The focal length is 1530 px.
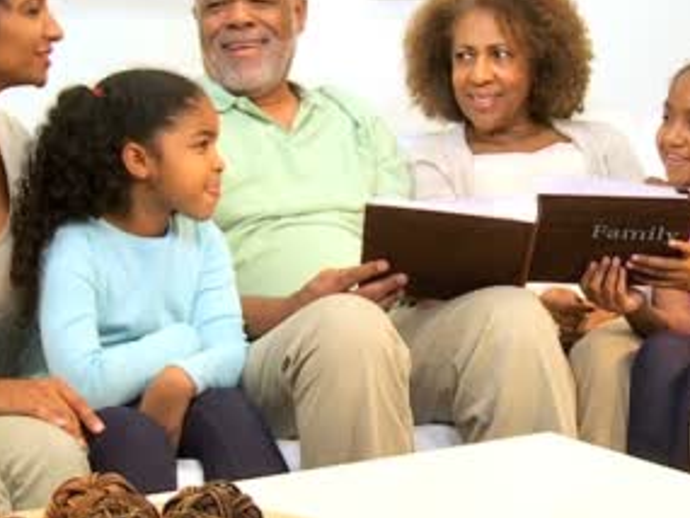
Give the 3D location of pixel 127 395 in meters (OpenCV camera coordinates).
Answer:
(-0.30, 0.19, 2.12)

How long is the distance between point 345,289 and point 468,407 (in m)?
0.26

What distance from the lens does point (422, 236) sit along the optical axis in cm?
221

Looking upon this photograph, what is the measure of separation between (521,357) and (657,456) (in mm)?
245

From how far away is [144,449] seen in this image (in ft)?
6.45

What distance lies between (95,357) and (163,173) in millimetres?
278

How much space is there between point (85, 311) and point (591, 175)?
3.28 feet

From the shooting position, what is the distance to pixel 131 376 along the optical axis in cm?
211

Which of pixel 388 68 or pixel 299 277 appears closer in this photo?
pixel 299 277

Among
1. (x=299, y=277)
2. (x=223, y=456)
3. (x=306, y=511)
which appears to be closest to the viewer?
(x=306, y=511)

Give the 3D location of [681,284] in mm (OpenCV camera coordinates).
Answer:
(490, 37, 2203)

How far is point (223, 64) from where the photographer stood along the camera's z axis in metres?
2.66

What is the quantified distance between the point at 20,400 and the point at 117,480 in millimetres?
843

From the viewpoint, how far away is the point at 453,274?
2.30 meters

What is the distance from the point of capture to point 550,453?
5.69ft

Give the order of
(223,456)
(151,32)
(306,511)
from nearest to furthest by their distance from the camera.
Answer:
(306,511)
(223,456)
(151,32)

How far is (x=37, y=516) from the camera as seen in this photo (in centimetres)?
134

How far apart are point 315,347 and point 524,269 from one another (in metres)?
0.34

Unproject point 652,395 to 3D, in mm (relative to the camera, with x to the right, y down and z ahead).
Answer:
(446, 199, 2198)

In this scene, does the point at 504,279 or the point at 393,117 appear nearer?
the point at 504,279

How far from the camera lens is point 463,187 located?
8.62ft

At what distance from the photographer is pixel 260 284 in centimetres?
251

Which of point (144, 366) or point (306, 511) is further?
point (144, 366)
